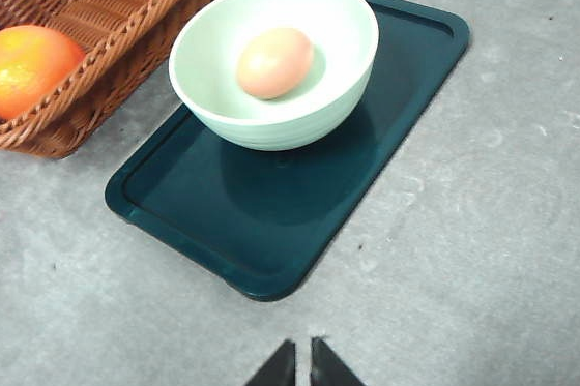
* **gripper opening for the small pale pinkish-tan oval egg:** 5.8 cm
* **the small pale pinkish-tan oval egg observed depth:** 32.1 cm
